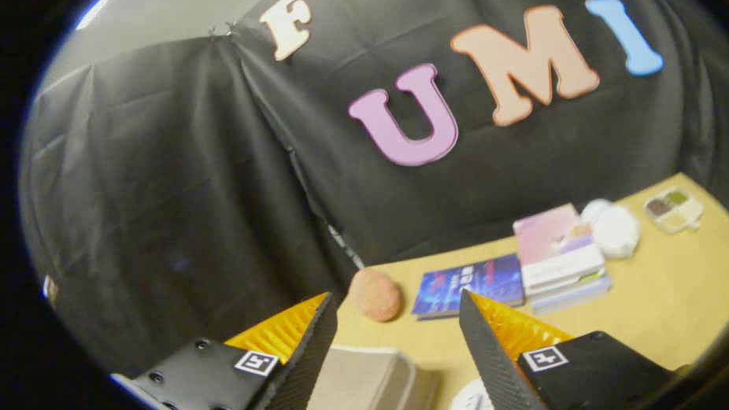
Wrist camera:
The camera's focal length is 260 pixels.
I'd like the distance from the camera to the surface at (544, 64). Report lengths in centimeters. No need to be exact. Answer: 49 centimeters
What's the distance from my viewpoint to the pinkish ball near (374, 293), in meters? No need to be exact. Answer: 0.67 meters
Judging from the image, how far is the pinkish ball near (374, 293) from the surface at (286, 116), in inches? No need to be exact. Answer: 33 inches
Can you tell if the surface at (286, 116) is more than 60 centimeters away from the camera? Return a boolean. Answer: true
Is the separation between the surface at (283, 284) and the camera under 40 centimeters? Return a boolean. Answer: false
